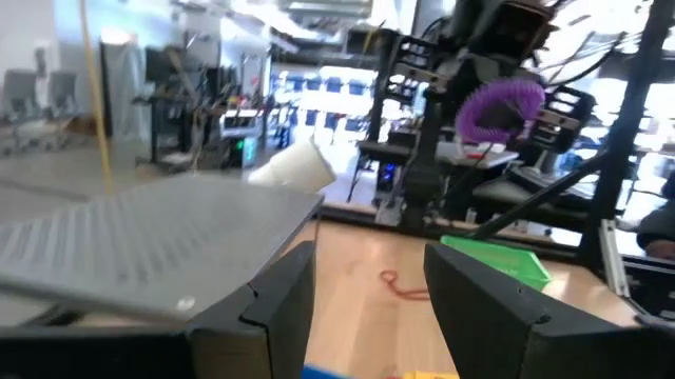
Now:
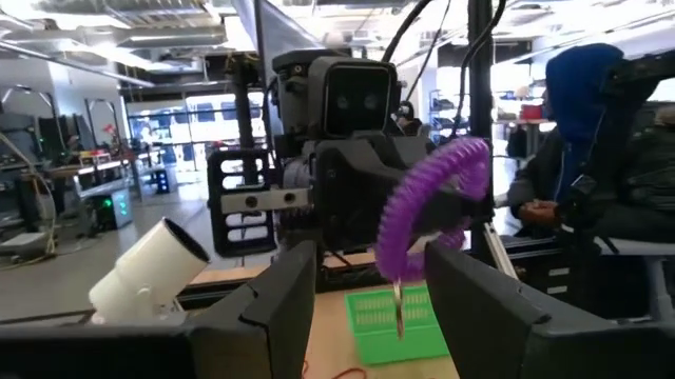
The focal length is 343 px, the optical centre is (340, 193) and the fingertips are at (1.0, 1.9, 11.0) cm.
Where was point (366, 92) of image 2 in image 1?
[521, 28]
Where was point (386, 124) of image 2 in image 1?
[524, 57]
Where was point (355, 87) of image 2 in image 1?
[514, 23]
